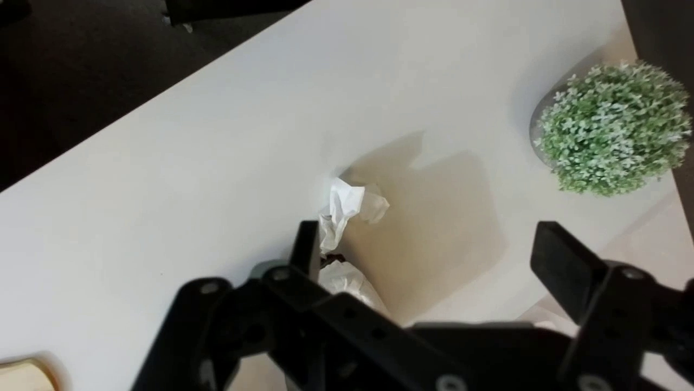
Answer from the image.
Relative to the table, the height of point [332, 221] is 21 mm.
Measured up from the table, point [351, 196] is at 42 mm.
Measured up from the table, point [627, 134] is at 112 mm.
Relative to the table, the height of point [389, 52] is 0 mm.
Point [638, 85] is 102 mm above the table.
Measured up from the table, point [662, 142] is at 114 mm.
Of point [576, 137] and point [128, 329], point [128, 329] is lower.
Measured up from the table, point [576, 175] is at 83 mm.
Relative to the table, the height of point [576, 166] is 82 mm.
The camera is 382 mm above the table.
